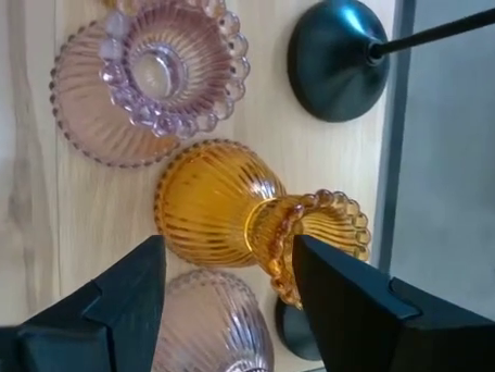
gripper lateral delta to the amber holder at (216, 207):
0.005 meters to the left.
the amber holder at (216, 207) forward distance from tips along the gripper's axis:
0.045 meters.
